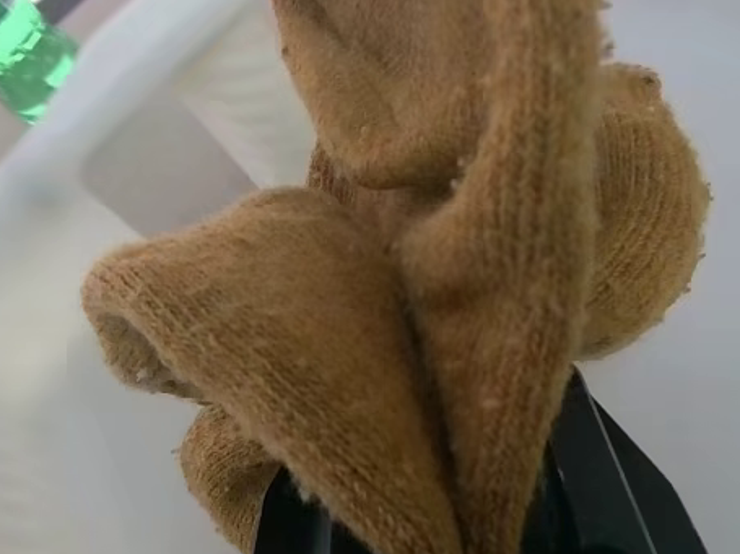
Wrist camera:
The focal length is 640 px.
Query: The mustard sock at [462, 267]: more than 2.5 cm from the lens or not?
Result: Yes.
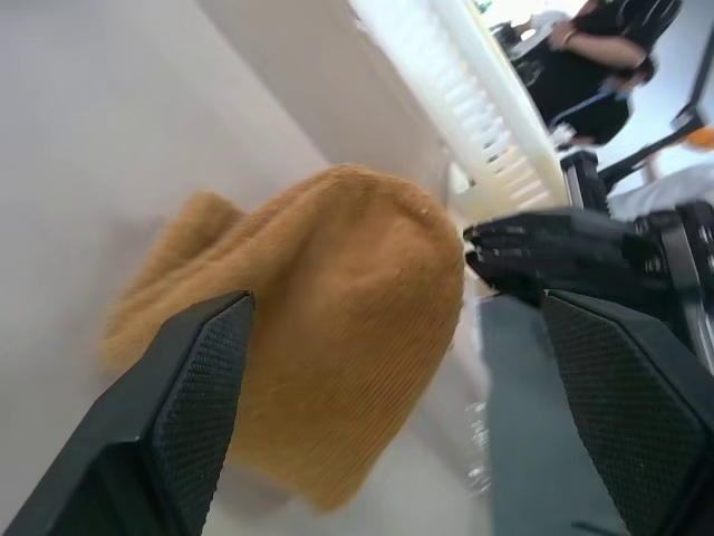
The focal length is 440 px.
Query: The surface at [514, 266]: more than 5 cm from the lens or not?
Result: Yes.
